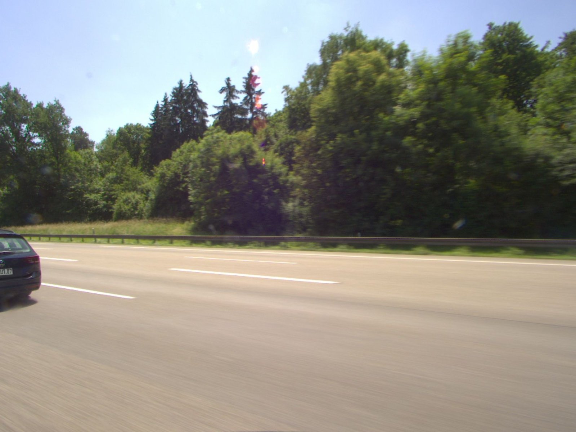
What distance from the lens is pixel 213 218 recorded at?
30.7 metres

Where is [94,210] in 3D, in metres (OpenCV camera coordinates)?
(-29.99, -0.81, 53.06)

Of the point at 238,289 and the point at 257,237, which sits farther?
the point at 257,237

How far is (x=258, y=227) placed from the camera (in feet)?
92.5

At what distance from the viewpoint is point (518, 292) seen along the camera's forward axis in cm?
826

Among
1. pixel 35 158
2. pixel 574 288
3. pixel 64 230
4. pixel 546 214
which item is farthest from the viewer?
pixel 35 158

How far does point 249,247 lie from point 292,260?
7865 millimetres

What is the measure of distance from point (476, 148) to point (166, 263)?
60.3 feet

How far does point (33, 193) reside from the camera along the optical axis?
195ft

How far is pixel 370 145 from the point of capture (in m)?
23.4

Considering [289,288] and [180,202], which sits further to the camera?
[180,202]

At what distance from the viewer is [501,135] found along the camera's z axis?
20.4 metres

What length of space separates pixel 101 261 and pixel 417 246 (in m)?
16.9

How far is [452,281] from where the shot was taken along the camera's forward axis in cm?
965

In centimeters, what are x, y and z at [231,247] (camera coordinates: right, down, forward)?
(-373, 198, 2292)

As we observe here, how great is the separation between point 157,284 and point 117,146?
7740cm

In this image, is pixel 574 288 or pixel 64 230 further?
pixel 64 230

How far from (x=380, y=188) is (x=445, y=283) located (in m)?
14.6

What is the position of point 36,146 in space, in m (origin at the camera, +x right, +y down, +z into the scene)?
(-46.50, -12.33, 62.72)

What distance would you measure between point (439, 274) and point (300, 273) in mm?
4110

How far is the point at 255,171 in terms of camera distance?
28.2 m

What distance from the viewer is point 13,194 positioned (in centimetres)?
5818

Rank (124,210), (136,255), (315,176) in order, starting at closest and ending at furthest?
(136,255)
(315,176)
(124,210)
